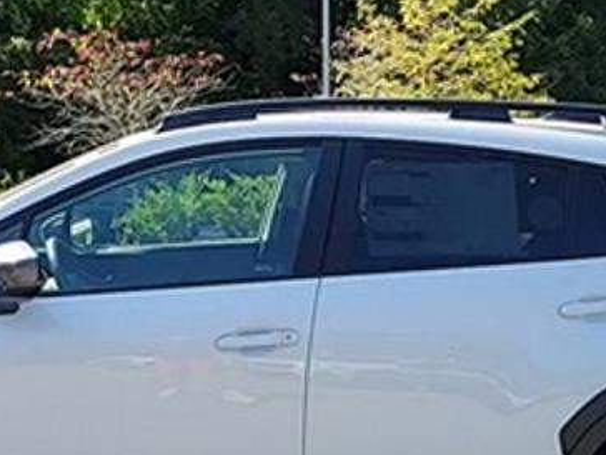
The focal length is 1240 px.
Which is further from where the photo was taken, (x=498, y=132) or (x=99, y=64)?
(x=99, y=64)

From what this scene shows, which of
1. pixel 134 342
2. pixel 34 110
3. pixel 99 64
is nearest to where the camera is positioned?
pixel 134 342

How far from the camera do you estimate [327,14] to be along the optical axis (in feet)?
79.7

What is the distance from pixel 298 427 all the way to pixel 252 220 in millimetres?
752

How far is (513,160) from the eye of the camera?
160 inches

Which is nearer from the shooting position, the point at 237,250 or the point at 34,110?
the point at 237,250

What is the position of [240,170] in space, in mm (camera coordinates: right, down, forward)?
(-207, -184, 4091)

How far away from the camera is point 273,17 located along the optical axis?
32.2 m

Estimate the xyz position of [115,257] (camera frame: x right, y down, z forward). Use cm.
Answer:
(-61, 10, 400)

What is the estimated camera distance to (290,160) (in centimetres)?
406

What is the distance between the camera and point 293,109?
432 centimetres

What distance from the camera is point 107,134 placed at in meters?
23.9

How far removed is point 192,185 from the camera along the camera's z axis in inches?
164

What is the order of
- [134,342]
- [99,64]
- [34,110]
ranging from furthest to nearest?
[34,110] > [99,64] > [134,342]

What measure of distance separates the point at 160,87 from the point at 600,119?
20.6 meters

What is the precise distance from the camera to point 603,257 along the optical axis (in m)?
3.97

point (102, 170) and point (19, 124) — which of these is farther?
point (19, 124)

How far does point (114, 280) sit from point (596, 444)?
1.59 meters

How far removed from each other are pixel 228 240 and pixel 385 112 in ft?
2.30

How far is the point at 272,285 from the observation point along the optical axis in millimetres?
3834

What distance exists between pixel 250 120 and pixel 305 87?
26.9 metres

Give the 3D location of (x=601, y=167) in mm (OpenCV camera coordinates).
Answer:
(950, -186, 4078)

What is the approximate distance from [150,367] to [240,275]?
1.32ft
